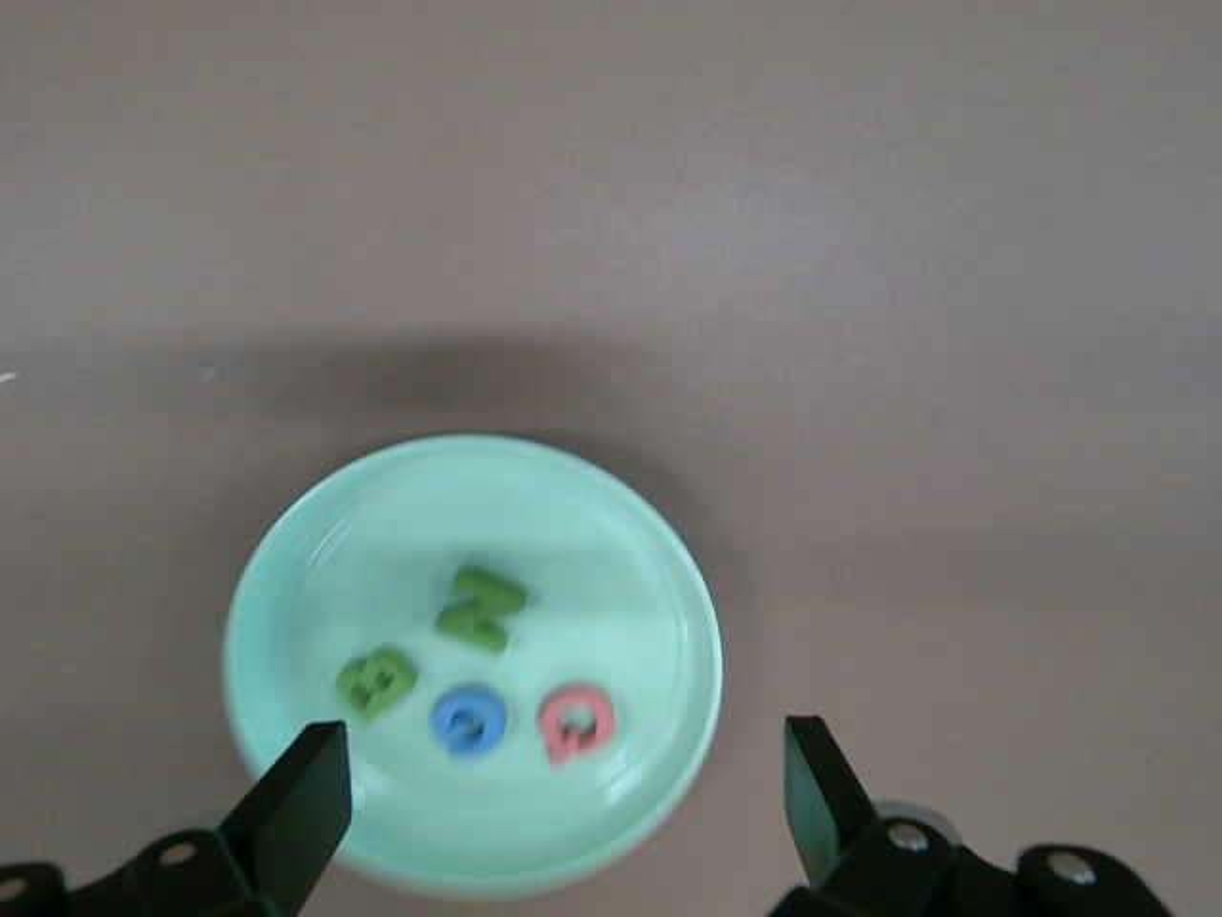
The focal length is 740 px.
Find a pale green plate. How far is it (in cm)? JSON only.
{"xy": [382, 537], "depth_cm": 30.5}
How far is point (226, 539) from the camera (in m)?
0.307
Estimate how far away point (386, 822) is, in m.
0.321
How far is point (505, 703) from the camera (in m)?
0.322
